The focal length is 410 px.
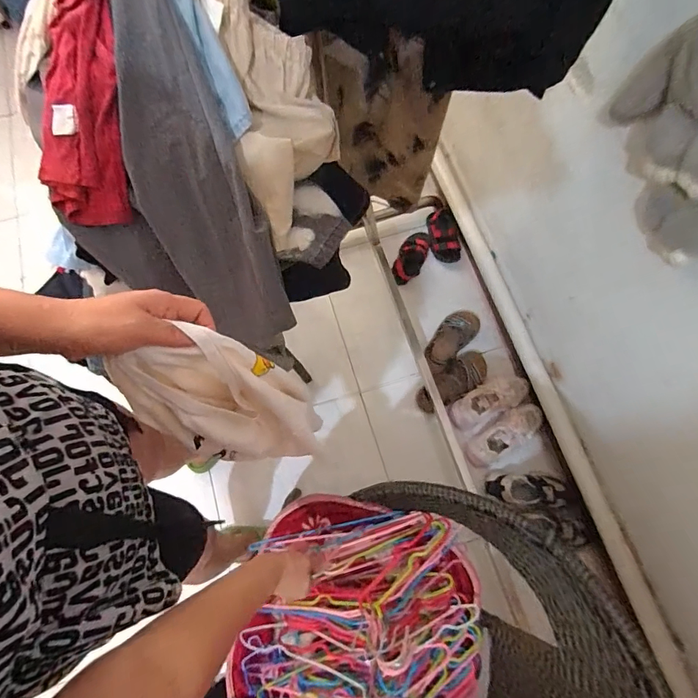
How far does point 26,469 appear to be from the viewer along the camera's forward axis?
0.281 meters

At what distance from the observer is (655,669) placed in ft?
1.373

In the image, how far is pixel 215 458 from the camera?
3.825 ft

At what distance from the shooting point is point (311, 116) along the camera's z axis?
0.569m

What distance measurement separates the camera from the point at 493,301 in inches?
51.08

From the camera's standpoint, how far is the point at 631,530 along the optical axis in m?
1.020

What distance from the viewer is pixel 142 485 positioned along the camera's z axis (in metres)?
0.477

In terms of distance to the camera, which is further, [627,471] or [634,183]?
[627,471]

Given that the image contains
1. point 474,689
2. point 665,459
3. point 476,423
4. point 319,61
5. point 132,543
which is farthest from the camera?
point 476,423

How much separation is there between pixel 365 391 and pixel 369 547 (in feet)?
1.877

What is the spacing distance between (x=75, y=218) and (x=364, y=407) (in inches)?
34.14

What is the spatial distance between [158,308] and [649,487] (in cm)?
117.9

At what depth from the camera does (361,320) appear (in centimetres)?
132.9

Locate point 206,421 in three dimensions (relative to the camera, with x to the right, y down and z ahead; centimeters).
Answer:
(-16.9, 8.6, 48.5)

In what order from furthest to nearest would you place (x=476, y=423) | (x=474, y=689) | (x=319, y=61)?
(x=476, y=423) → (x=319, y=61) → (x=474, y=689)

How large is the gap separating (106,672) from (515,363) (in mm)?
1180

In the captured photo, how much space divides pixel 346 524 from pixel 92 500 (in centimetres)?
48.6

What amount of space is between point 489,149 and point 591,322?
49.7cm

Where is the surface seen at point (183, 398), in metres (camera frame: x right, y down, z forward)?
(-0.176, 0.053, 0.436)

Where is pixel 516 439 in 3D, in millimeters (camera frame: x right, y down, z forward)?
(473, 256, 1156)

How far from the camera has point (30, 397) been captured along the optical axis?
0.375m

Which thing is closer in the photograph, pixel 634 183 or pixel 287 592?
pixel 287 592

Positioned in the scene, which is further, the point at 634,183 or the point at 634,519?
the point at 634,519
